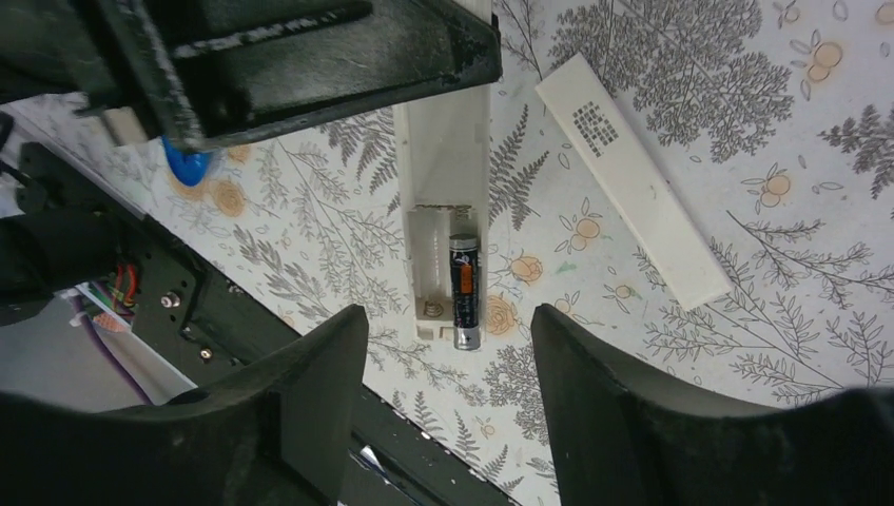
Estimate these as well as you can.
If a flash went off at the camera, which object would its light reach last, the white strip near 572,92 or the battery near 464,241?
the white strip
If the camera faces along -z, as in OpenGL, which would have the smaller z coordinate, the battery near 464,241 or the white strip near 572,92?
the white strip
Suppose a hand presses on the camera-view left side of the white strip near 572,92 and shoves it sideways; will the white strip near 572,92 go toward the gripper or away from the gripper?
away from the gripper
